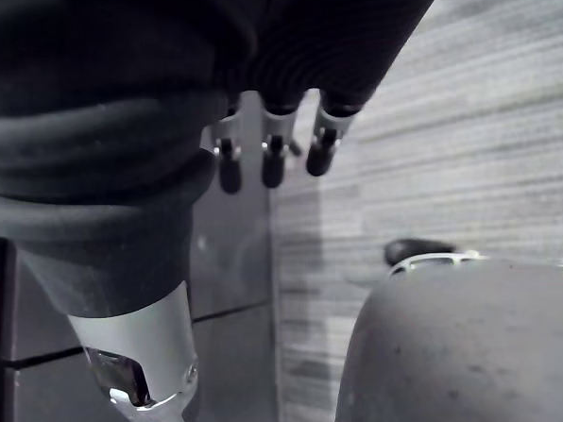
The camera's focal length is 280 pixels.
Q1. Given the point at (x=486, y=293) and the point at (x=449, y=194), return the one farther from the camera.
[A] the point at (x=486, y=293)
[B] the point at (x=449, y=194)
A1. [B]

Q2. How far into the scene is the point at (x=355, y=170), counting from the camera?
[A] 16.4 inches
[B] 7.3 inches
[C] 24.6 inches
[D] 11.0 inches
A2. [C]

Q3. Tell me: the point at (x=515, y=2) or the point at (x=399, y=379), which is nearer the camera?
[A] the point at (x=515, y=2)
[B] the point at (x=399, y=379)
A3. [B]

Q4. The point at (x=355, y=170) to the point at (x=536, y=109), how far?
[A] 12.1 inches
[B] 3.0 inches
[C] 6.1 inches
A4. [A]

Q5. Give the 3D distance separating the point at (x=486, y=293) and the point at (x=324, y=278).
[A] 11.1 inches
[B] 21.0 inches
A5. [B]

Q6. How far from the camera would you say the point at (x=324, y=278) is?
[A] 11.8 inches
[B] 24.9 inches
A6. [B]

